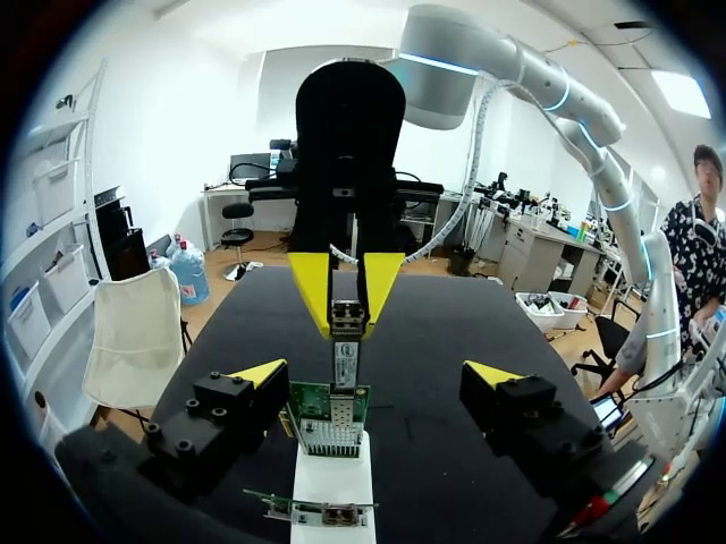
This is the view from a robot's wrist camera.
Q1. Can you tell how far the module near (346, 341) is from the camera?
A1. Depth: 10.8 centimeters.

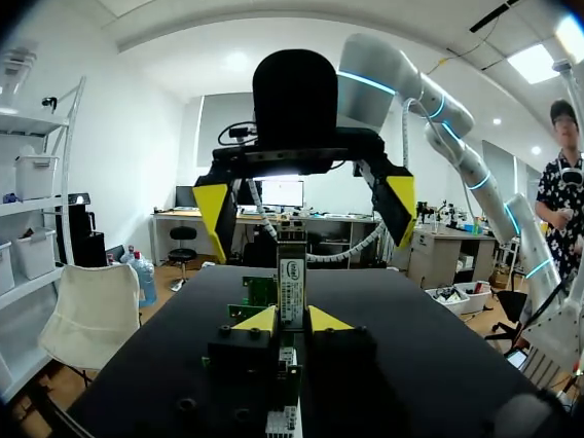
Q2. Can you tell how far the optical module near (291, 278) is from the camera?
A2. Depth: 10.5 centimeters.

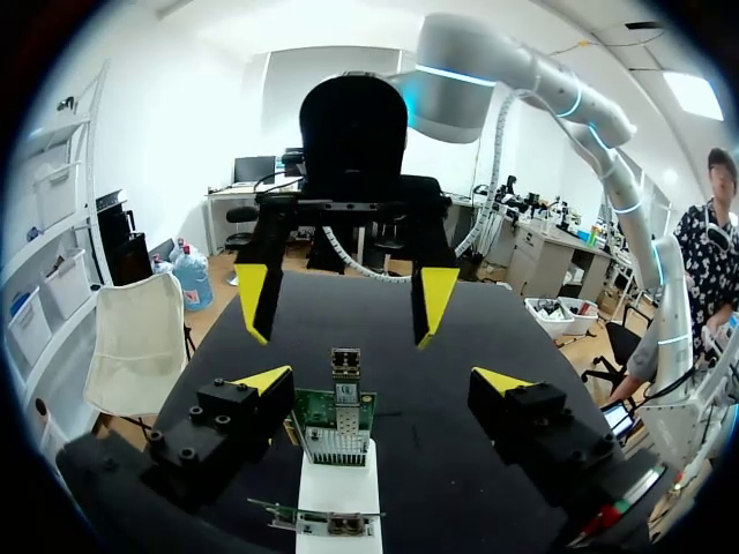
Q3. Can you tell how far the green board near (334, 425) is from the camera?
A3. Depth: 15.2 centimeters.

